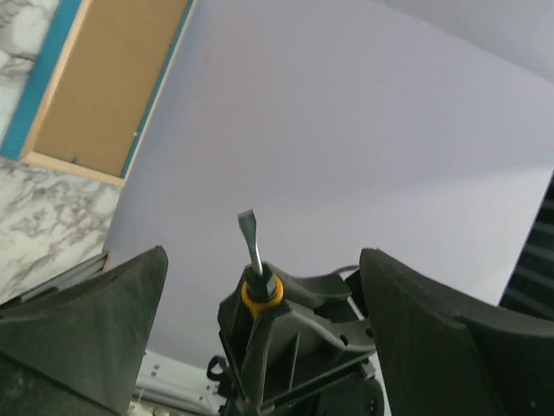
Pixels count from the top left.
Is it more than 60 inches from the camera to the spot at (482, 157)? nope
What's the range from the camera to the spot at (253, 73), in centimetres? Roughly 74.8 centimetres from the viewpoint.
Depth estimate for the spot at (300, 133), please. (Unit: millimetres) 773 millimetres.
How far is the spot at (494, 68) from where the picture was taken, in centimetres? Maybe 77.6 centimetres.
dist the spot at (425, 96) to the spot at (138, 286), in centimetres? I'd say 81.9 centimetres.
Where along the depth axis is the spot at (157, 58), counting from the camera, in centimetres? About 64.3 centimetres from the camera.
